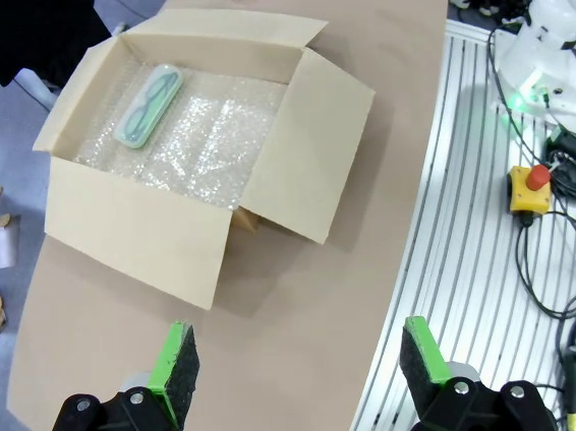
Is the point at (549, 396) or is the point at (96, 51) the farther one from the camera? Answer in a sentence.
The point at (96, 51) sits farther back.

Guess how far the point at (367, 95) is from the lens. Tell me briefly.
Looks like 508mm.

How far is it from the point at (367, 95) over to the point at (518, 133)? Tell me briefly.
387mm or so.

